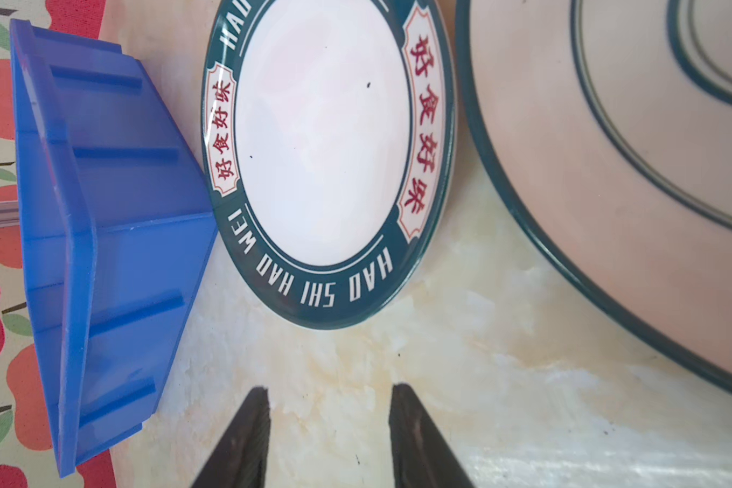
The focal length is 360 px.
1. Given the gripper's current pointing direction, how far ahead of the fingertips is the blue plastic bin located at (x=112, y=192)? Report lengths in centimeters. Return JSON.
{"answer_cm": 14.3}
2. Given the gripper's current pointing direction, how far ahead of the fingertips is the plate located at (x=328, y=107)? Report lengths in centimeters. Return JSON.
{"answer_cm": 11.6}
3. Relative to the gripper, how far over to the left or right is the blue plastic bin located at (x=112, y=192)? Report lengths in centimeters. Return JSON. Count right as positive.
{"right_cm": -13.2}
